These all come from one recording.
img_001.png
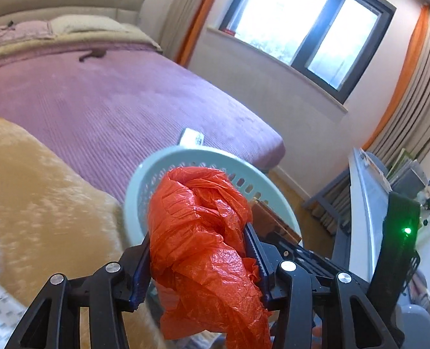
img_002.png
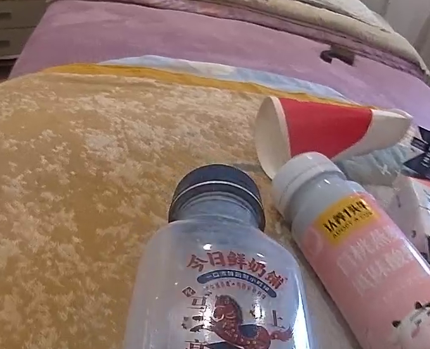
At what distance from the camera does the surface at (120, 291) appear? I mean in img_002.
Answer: The surface at (120, 291) sits about 15.4 centimetres away.
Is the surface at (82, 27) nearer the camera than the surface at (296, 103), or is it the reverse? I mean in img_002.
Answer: The surface at (296, 103) is the nearer one.
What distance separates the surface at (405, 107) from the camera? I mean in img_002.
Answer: Looks like 121.1 centimetres.
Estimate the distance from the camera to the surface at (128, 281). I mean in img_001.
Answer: Roughly 6.6 centimetres from the viewpoint.
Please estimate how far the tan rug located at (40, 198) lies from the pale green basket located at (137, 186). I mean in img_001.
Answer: Just about 10.3 centimetres.
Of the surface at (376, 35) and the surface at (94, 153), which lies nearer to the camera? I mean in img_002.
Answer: The surface at (94, 153), by the look of it.
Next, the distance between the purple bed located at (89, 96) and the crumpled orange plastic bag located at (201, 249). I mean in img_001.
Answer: About 76.3 centimetres, straight-line.
